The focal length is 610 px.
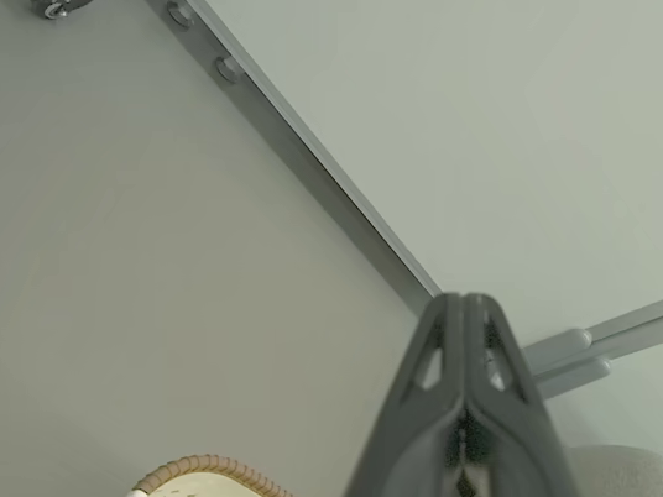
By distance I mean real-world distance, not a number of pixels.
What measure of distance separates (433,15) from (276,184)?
12.25 inches

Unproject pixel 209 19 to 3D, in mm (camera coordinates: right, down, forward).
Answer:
(-145, -281, 794)

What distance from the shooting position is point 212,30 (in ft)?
2.666

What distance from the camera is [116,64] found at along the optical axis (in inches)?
29.47

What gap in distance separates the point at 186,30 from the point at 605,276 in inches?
26.11

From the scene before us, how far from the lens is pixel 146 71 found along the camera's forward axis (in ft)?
2.552

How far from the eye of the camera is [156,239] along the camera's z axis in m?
0.685

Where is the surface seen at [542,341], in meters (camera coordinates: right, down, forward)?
(0.329, 0.145, 0.905)

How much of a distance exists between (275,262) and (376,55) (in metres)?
0.286

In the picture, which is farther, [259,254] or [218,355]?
[259,254]

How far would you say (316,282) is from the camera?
2.743ft

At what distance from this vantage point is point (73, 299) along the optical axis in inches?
23.35

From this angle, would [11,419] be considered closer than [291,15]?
Yes

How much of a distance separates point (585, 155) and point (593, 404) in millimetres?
461

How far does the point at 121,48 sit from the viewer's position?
764 mm

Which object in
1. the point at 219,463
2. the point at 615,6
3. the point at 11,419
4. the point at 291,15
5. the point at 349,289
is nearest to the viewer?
the point at 219,463

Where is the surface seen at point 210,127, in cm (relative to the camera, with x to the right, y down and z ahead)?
(-14.8, -15.3, 81.9)

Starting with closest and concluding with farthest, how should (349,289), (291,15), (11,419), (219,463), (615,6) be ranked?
(219,463) < (11,419) < (615,6) < (291,15) < (349,289)

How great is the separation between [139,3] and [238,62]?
0.138 m

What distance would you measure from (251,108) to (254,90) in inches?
1.34

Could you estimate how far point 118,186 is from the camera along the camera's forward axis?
67.9cm

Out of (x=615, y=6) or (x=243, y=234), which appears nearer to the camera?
(x=615, y=6)

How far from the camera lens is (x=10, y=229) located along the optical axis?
1.908 ft
